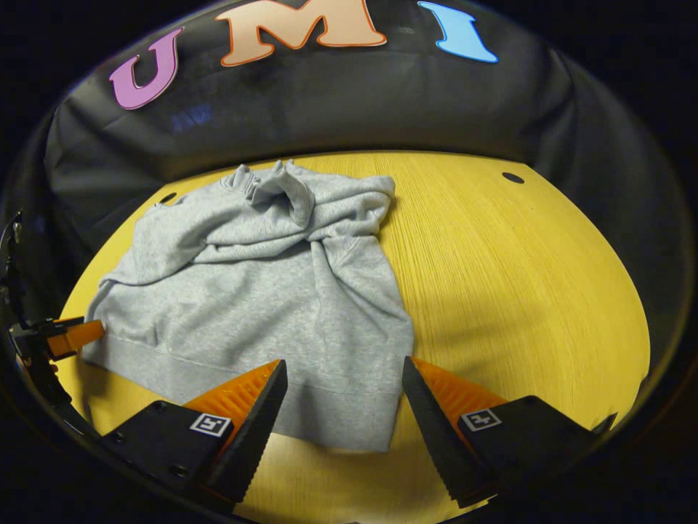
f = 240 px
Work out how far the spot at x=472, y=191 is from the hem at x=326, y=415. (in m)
0.42m.

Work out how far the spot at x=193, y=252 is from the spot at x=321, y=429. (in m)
0.26m.

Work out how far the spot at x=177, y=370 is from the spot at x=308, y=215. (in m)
0.22m.

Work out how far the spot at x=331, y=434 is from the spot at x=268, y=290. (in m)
0.16m.

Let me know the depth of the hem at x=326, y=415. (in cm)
13cm.

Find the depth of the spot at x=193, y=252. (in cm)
24cm.

